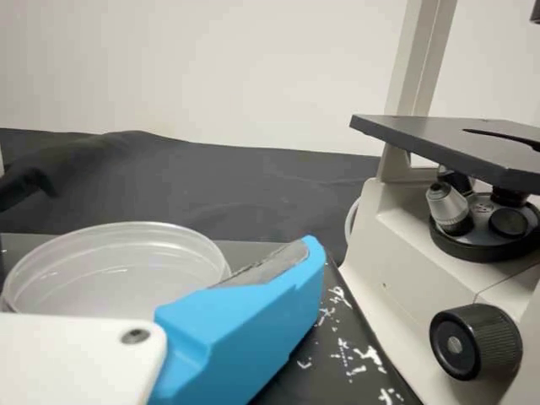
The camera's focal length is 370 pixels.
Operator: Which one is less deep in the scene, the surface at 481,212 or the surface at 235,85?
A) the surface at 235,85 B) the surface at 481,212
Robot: B)
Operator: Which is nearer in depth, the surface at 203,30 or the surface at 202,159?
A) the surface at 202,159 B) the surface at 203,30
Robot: A)
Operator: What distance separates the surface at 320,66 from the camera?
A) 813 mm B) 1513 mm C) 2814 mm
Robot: A)
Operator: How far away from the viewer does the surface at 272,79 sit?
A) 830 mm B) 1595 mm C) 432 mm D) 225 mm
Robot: A)
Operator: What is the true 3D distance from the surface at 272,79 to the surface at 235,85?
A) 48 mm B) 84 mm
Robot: B)
